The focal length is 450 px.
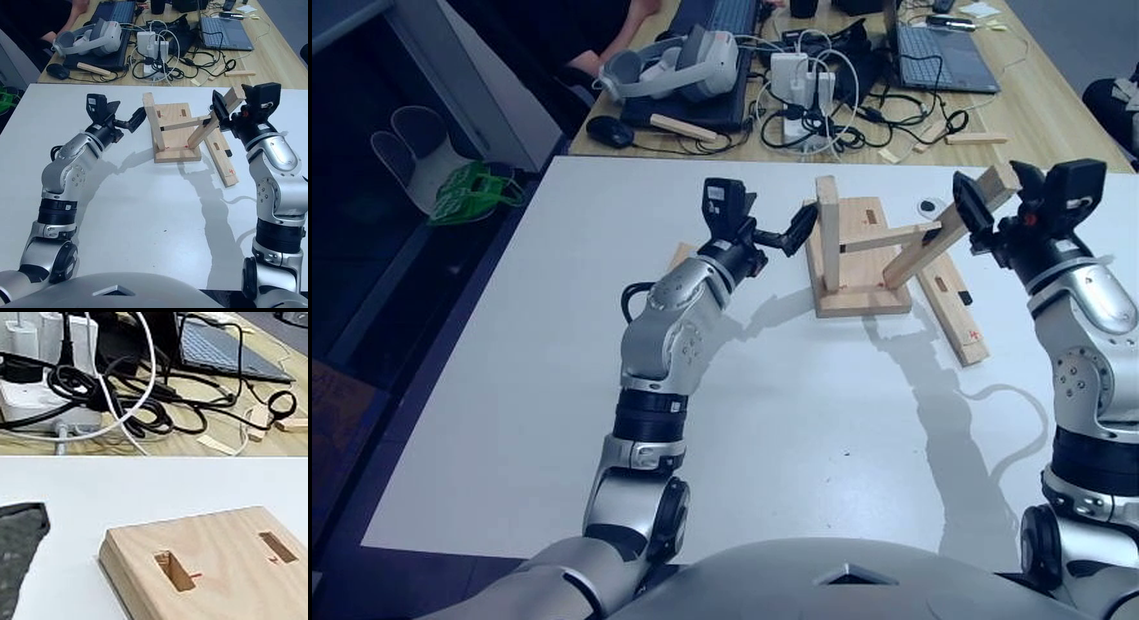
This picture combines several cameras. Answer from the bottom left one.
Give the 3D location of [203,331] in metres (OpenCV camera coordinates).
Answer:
(0.117, -0.306, 1.059)

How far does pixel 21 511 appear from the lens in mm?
93

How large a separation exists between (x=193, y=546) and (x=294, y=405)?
18.74 inches

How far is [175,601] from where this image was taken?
0.259m

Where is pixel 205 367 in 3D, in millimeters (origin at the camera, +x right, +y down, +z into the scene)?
(90, -172, 800)

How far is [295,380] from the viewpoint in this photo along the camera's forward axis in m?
0.901

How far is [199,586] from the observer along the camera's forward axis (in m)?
0.272

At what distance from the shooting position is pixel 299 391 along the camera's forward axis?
2.750ft

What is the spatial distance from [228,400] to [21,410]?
33.5cm

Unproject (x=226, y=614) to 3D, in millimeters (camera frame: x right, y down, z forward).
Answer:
(41, 87, 254)

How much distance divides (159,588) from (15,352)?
35.5cm

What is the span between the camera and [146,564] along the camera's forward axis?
28.4 centimetres

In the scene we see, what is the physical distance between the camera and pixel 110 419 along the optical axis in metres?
0.554

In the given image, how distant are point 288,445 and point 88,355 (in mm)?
273

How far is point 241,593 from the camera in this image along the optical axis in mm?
269

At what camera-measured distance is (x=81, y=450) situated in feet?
1.584
